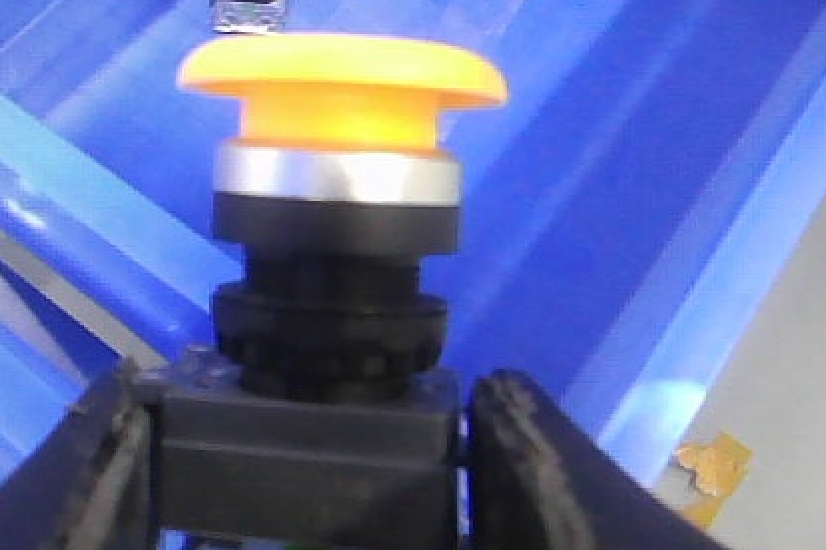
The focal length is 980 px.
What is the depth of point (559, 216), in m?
0.436
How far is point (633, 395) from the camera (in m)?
0.232
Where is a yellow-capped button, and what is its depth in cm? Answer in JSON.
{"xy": [316, 90], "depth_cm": 10.2}
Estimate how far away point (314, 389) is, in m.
0.104
